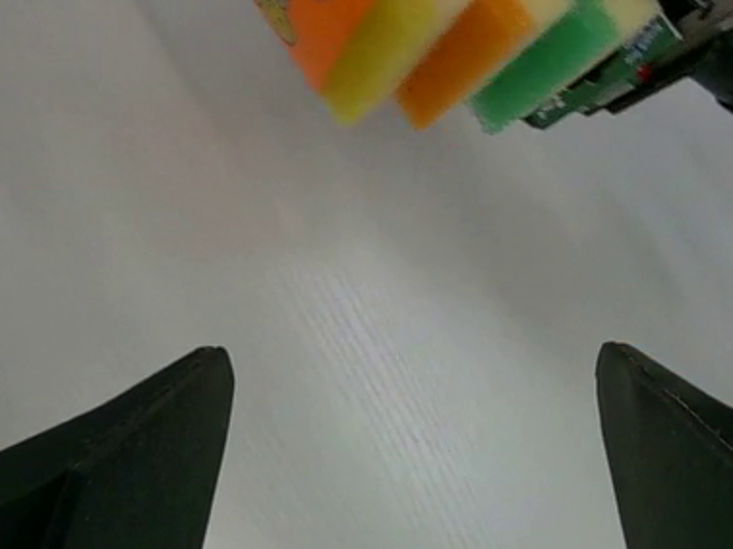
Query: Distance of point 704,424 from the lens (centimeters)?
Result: About 9.8 centimeters.
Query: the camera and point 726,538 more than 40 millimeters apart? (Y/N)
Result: Y.
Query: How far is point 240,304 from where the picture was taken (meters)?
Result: About 0.354 meters.
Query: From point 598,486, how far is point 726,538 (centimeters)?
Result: About 34.2 centimeters.
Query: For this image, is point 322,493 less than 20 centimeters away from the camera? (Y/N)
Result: N.
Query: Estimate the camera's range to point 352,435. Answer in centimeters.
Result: About 36.3 centimeters.
